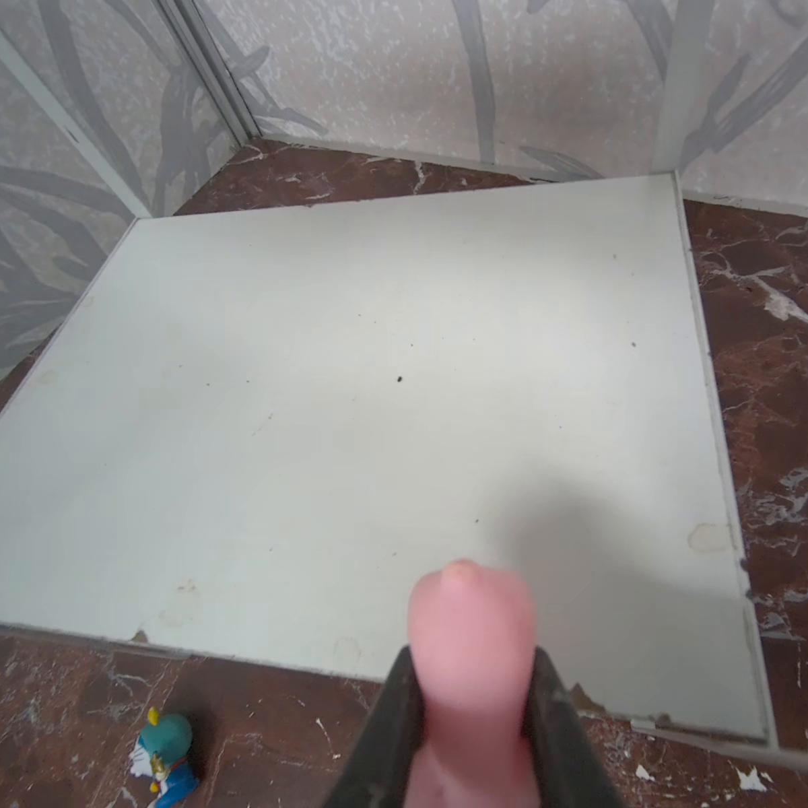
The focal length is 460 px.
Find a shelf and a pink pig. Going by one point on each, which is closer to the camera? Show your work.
Shelf: at (327, 384), depth ≈ 17.7 cm
Pink pig: at (470, 615), depth ≈ 8.1 cm
Depths: 8.1 < 17.7
Closer: pink pig
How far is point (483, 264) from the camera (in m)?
0.194
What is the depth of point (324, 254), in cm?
21.7
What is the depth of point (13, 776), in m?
0.282
